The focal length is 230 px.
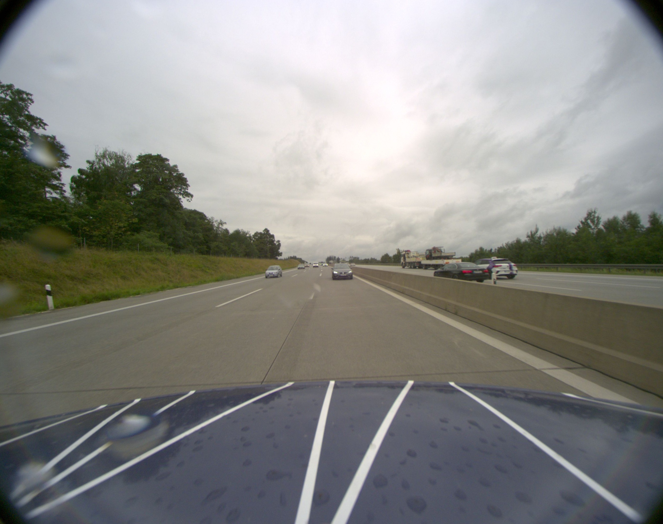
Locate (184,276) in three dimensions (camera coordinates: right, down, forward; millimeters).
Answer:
(-16448, 1280, 25813)

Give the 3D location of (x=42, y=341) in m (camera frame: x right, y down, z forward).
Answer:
(-7.13, 1.88, 5.72)

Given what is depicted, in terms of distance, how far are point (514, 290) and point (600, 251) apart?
56102 mm

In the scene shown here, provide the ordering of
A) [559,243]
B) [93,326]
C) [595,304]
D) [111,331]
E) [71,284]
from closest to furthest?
[111,331] → [93,326] → [595,304] → [71,284] → [559,243]

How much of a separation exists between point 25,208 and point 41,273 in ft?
40.7

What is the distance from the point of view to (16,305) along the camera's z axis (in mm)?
11099

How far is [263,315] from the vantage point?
7749 mm

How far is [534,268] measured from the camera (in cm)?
1363

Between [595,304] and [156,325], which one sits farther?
[595,304]

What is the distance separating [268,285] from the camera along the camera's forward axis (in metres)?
18.5

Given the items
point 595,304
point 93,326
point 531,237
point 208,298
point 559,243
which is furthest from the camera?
point 531,237

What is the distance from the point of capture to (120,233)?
35.4m

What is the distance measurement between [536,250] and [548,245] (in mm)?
3858

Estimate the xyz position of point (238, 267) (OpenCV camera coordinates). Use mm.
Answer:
(-17942, 541, 44234)

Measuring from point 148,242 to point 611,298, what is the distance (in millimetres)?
40832

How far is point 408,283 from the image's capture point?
1026cm

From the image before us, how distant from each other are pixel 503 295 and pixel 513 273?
133 cm

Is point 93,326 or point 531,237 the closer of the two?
point 93,326

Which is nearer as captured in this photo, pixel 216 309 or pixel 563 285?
pixel 216 309

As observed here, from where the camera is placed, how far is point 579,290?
1076 centimetres

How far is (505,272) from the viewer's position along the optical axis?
36.9ft

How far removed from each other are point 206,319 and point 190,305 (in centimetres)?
350

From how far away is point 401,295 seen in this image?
34.6 feet
